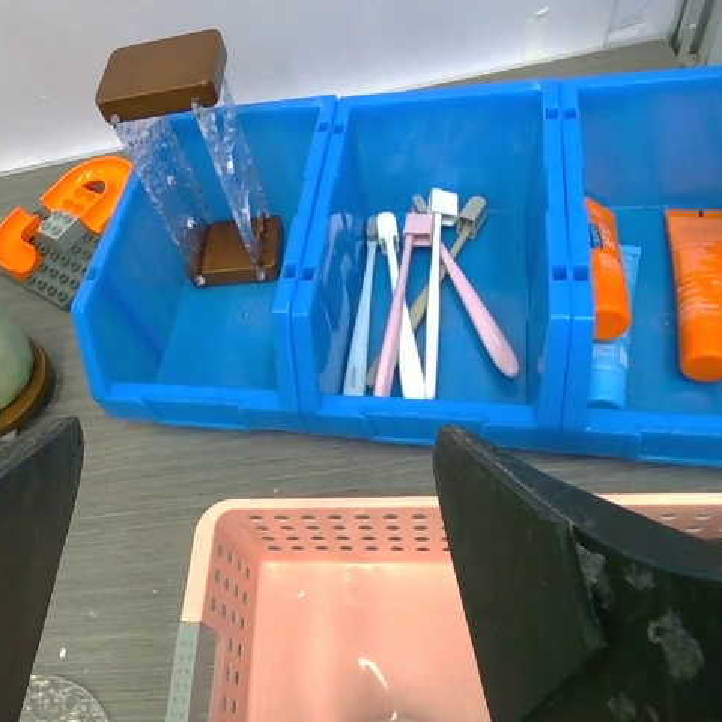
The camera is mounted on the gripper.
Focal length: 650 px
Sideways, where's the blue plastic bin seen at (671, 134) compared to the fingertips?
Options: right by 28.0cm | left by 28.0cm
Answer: right by 28.0cm
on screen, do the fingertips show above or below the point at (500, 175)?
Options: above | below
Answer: below
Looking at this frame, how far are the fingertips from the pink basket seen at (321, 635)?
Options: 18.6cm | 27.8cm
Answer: 27.8cm
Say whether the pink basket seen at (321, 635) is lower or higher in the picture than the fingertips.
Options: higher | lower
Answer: lower
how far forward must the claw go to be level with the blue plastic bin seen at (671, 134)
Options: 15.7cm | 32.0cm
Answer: 32.0cm
